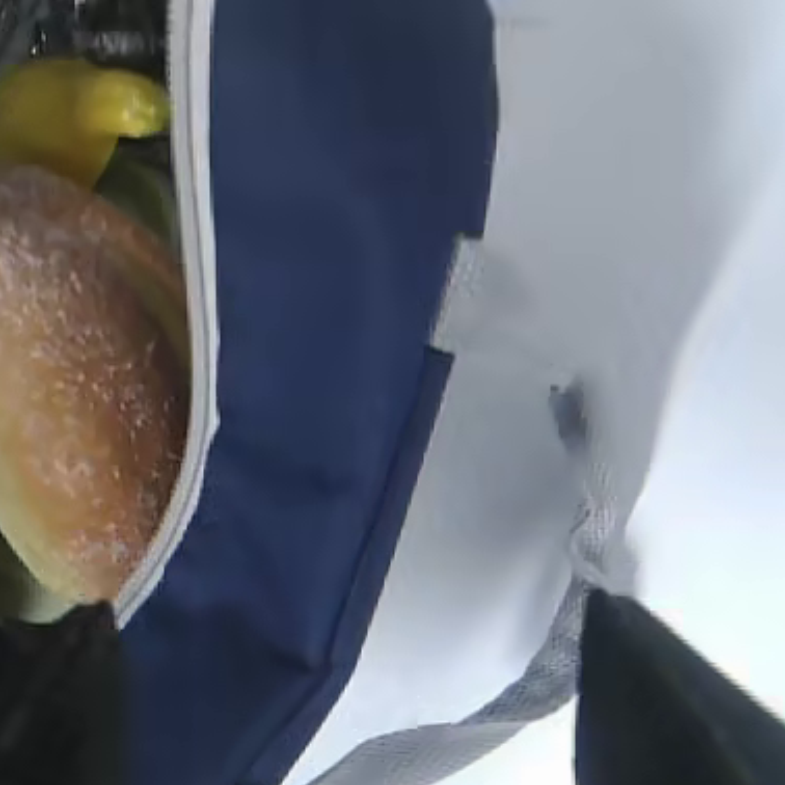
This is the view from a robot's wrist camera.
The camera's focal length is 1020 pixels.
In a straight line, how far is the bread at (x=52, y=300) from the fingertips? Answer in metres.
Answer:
Around 0.129 m.
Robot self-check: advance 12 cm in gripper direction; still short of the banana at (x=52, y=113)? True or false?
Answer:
True.
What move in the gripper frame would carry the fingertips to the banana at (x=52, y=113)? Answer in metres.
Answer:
Left by 0.067 m, up by 0.047 m and forward by 0.162 m.
